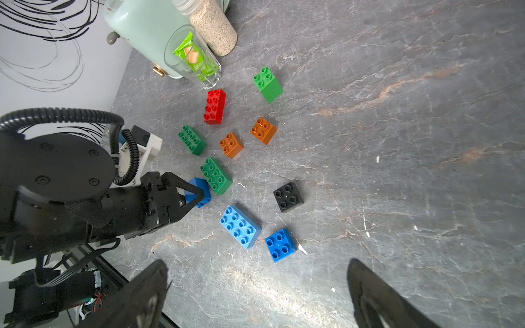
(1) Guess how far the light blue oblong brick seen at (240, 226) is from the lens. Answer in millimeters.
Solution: 284 mm
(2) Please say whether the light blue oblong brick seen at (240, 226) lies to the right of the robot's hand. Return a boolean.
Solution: false
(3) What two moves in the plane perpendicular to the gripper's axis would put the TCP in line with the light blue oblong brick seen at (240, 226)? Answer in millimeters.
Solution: left 28 mm; down 120 mm
